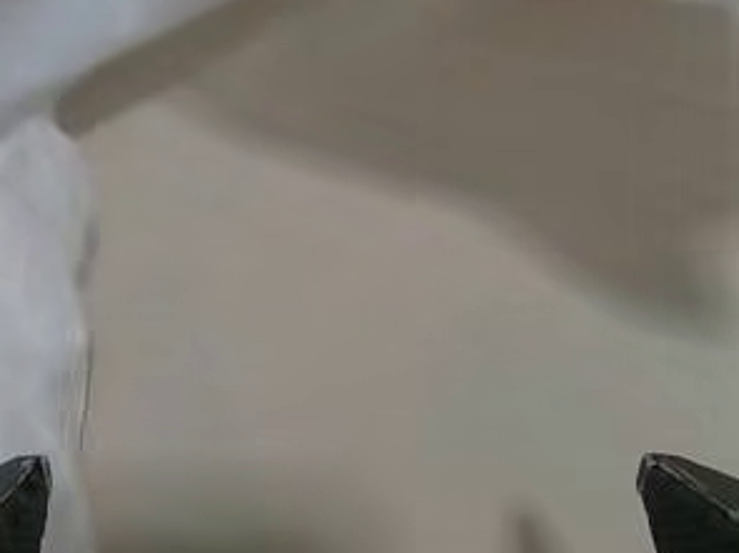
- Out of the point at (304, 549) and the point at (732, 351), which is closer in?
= point at (304, 549)
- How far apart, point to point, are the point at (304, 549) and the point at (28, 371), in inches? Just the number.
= 2.1
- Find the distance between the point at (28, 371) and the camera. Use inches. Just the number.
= 6.3
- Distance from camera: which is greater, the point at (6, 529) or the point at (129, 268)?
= point at (129, 268)
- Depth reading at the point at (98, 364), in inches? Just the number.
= 6.7
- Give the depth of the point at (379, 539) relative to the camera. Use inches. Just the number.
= 6.3
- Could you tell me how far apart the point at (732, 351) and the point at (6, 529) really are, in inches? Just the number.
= 5.2
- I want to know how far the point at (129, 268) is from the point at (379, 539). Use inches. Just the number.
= 2.7
